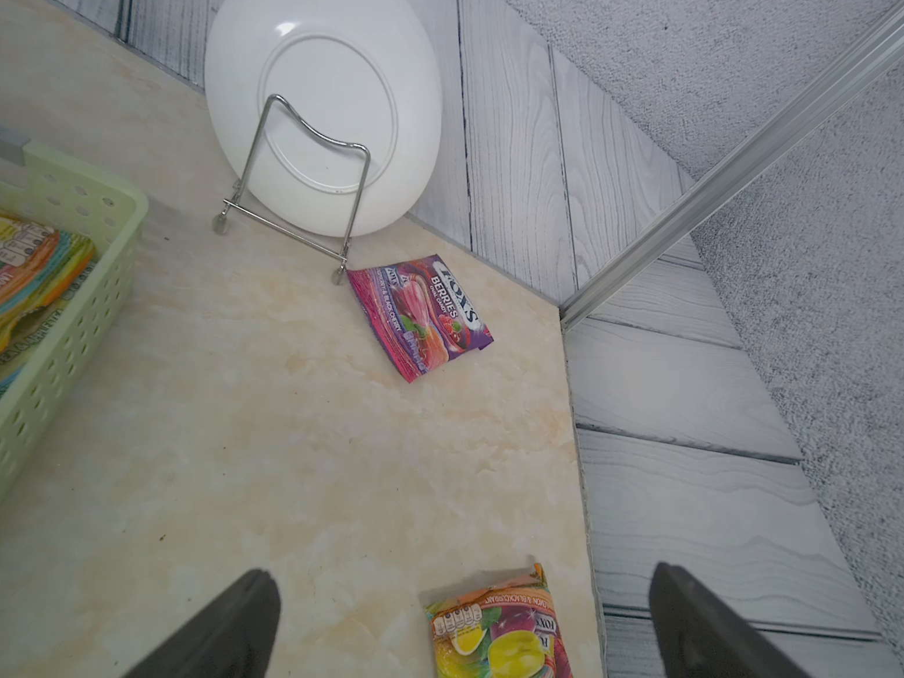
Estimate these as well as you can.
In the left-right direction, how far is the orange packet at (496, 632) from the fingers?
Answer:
right by 2.1 cm
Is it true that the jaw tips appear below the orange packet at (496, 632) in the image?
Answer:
no
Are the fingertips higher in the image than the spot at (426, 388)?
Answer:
no
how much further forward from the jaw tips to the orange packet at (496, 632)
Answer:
12.1 cm
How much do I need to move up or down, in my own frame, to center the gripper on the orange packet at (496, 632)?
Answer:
down by 23.4 cm
